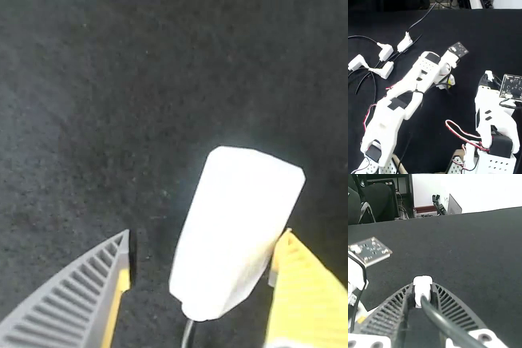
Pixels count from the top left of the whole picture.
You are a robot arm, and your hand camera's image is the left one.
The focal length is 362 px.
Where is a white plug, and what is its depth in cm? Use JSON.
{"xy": [236, 230], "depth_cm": 11.1}
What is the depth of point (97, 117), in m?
0.121
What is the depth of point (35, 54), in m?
0.118
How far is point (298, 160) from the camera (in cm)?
11.8
